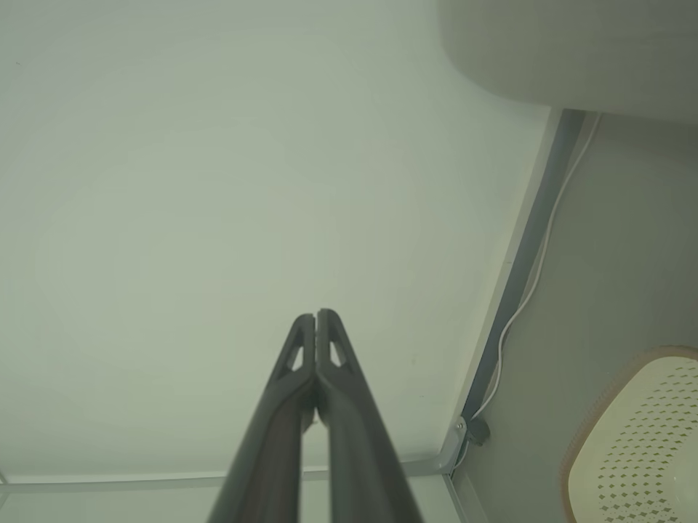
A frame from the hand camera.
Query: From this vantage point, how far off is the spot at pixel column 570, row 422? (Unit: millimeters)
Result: 659
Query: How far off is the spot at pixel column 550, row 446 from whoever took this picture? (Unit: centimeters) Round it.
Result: 70
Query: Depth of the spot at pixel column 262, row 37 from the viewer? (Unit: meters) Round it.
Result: 0.53
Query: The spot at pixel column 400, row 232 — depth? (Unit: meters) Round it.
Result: 0.71
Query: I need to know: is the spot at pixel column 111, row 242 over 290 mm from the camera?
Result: yes
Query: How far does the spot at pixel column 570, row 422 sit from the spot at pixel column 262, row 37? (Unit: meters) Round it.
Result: 0.83
